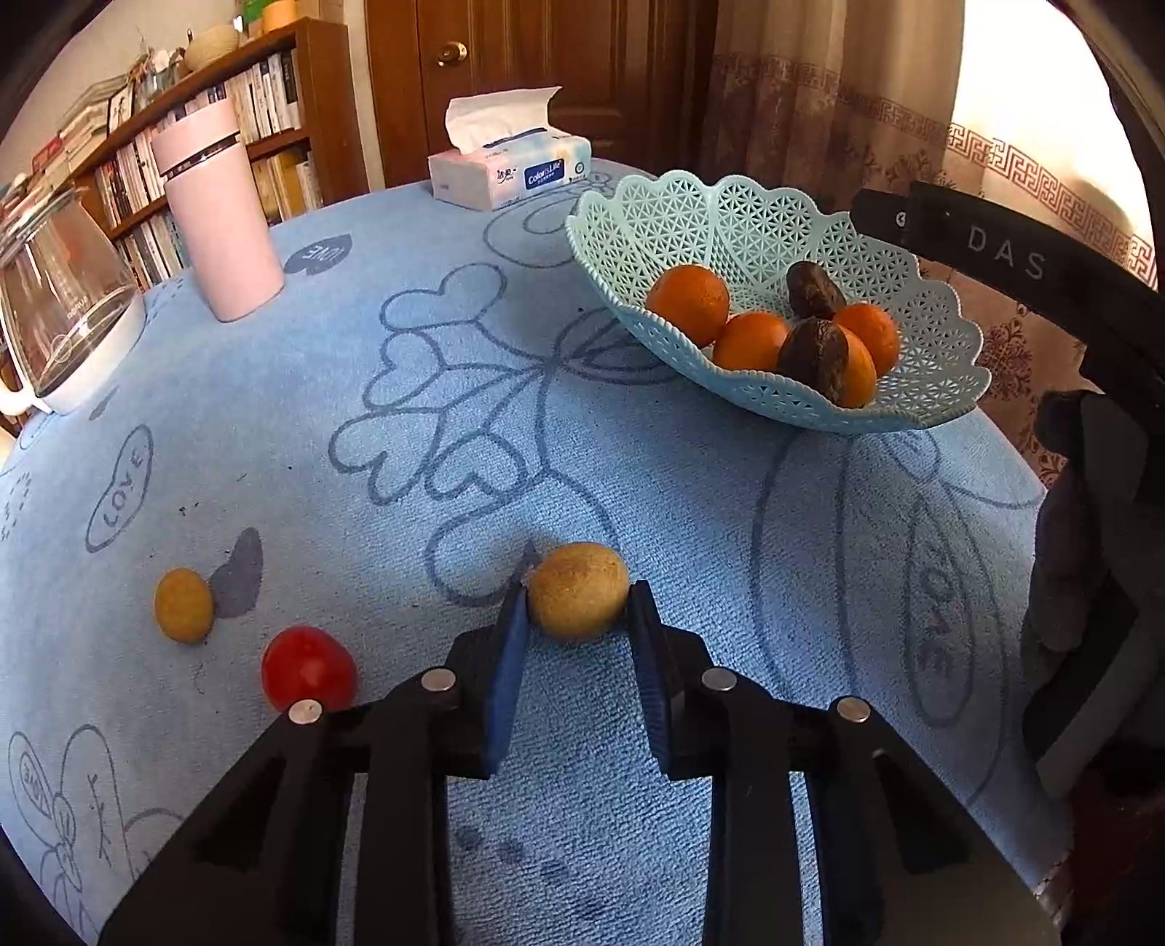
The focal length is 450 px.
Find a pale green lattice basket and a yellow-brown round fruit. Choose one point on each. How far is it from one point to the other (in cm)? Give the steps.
Pale green lattice basket: pixel (742, 212), depth ≈ 24.1 cm
Yellow-brown round fruit: pixel (578, 588), depth ≈ 11.0 cm
Gap across the image ≈ 22.9 cm
Depth gap = 24.1 − 11.0 = 13.1 cm
Distance = √(gap across the image² + depth gap²) = √(22.9² + 13.1²) = 26.4 cm
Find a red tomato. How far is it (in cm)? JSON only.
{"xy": [308, 666], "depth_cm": 9.5}
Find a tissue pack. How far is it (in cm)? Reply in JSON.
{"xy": [509, 170], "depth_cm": 30.1}
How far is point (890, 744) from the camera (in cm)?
5.2
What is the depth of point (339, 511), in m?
0.149
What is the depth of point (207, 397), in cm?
18.6
